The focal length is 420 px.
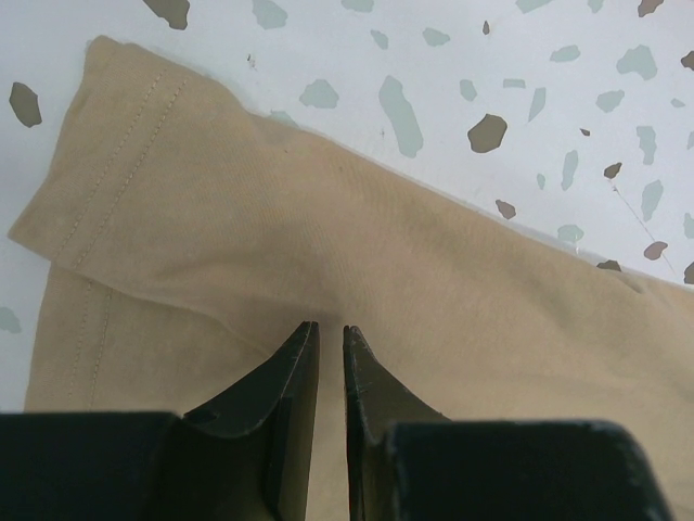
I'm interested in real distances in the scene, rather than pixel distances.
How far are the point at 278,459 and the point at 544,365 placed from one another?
159mm

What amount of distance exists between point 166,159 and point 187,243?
3.0 cm

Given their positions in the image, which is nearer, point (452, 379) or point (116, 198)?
point (116, 198)

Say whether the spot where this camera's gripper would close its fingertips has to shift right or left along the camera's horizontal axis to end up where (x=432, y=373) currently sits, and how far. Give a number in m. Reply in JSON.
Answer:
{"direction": "right", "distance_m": 0.042}

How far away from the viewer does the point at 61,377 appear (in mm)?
151

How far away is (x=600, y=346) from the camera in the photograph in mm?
190

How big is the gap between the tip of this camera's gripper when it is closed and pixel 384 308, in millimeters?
33

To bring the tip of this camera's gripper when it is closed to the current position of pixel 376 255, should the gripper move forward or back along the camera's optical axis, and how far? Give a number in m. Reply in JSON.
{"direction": "forward", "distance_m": 0.021}

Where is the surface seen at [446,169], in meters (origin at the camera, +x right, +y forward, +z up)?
(0.038, 0.175, 0.039)

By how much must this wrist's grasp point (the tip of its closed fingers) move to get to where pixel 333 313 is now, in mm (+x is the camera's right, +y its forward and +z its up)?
(0, 21, 5)

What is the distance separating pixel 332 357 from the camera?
174mm

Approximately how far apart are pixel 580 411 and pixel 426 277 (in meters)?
0.106

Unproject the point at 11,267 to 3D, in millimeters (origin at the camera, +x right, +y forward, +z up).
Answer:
(-117, 143, -1)

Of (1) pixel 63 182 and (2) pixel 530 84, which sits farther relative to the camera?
(2) pixel 530 84

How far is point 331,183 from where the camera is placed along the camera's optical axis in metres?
0.161

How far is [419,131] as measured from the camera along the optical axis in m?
0.170

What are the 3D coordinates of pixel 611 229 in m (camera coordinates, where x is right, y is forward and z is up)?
(0.122, 0.198, 0.016)

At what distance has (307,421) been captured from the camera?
0.366ft

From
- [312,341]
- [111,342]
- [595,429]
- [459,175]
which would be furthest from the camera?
[459,175]

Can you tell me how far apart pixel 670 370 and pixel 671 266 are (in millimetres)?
51

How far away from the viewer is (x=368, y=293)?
17.0 centimetres

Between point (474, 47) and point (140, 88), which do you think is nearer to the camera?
point (140, 88)

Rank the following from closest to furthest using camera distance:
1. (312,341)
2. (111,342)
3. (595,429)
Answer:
(595,429) < (312,341) < (111,342)

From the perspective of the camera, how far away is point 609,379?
0.198 m

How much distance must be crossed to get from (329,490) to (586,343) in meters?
0.131

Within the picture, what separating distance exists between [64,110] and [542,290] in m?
0.193

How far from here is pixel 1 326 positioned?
14.5cm
